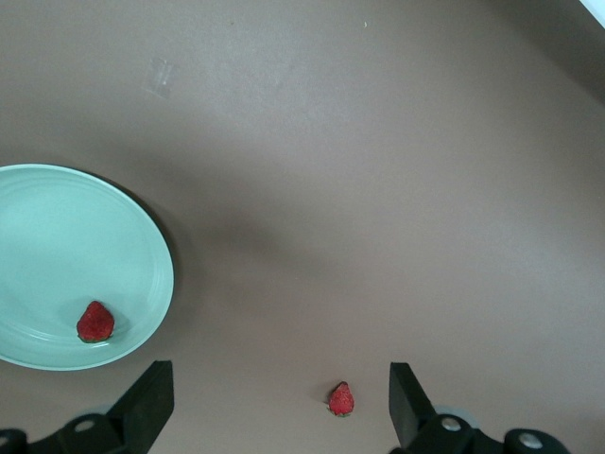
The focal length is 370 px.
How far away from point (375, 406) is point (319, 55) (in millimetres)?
410

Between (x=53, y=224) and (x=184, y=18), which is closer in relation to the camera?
(x=184, y=18)

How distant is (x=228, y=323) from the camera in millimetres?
391

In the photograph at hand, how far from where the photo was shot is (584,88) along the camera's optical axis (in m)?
0.380

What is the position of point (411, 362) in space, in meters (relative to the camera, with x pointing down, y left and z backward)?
(0.162, -0.131, -0.451)

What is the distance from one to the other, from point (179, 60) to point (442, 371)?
0.456m

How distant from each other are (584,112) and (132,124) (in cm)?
45.6

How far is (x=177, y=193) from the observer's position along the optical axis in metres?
0.342

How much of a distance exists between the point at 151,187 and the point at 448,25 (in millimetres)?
314

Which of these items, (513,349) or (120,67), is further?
(513,349)

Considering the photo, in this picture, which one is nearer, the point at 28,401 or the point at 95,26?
the point at 95,26

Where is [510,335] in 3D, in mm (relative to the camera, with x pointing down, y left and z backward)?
(133, -263, -465)

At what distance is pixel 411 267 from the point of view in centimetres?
40.9

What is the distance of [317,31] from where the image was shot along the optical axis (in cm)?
32.1

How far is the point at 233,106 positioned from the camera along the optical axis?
1.076 feet

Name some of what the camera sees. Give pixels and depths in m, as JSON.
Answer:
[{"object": "bare-table berry", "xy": [340, 398], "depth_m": 0.429}]

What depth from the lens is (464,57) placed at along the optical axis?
0.350 m

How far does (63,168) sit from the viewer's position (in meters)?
0.295
